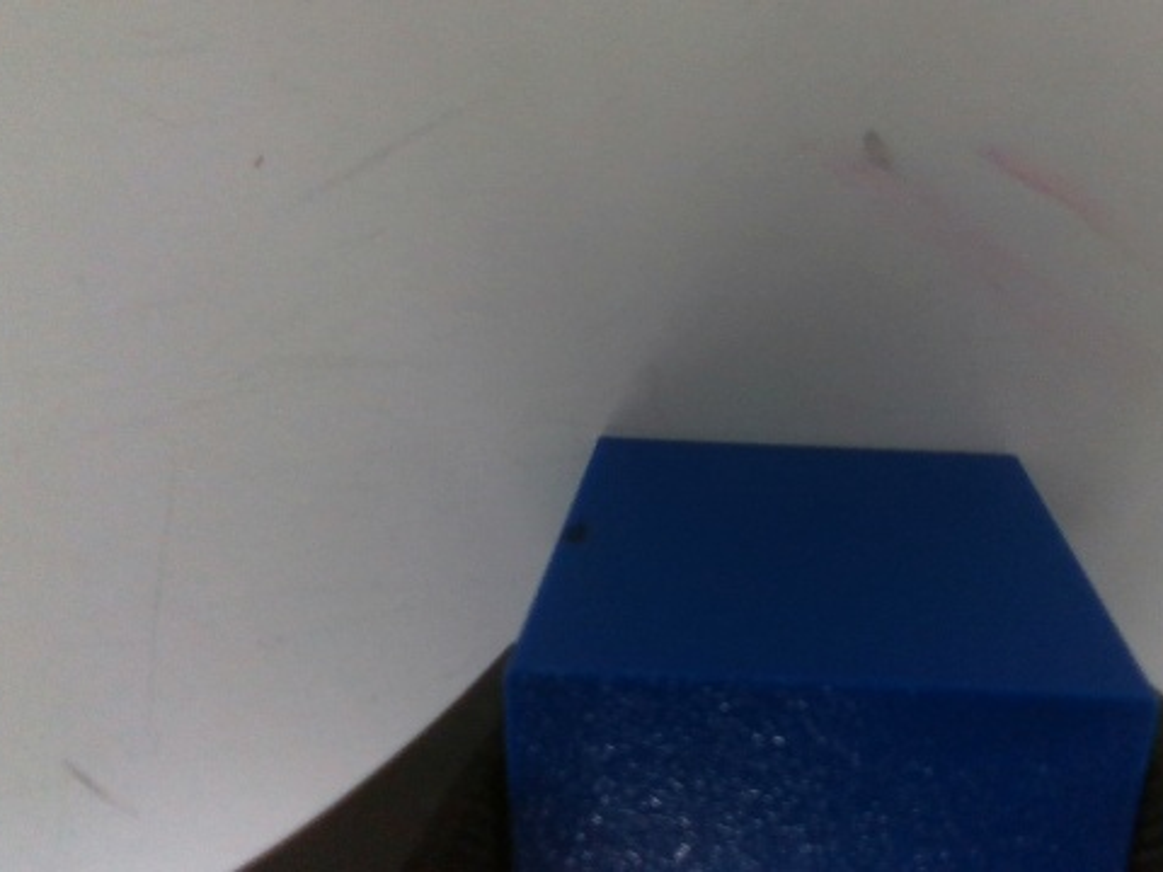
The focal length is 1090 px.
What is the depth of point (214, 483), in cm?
13.4
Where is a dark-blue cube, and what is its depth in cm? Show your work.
Position in the image: (827, 689)
Edge pixels: (514, 655), (1130, 655)
Apparent size = 1130 - 514 = 616 px
True size ~ 5.2 cm
Depth = focal length * true size / apparent size = 1090 * 5.2 / 616 = 9.2 cm
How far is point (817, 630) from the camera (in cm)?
9.1
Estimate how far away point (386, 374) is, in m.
0.129
